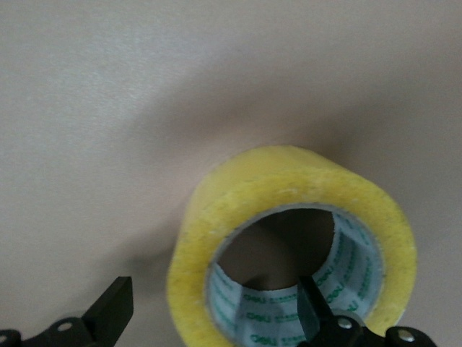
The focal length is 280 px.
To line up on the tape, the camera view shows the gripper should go up.
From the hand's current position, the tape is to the right.
